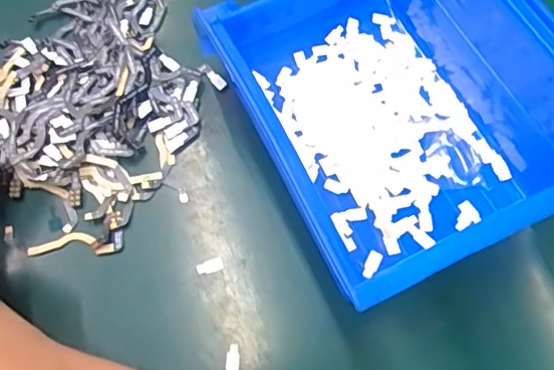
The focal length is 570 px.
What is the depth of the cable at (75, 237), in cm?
24.7
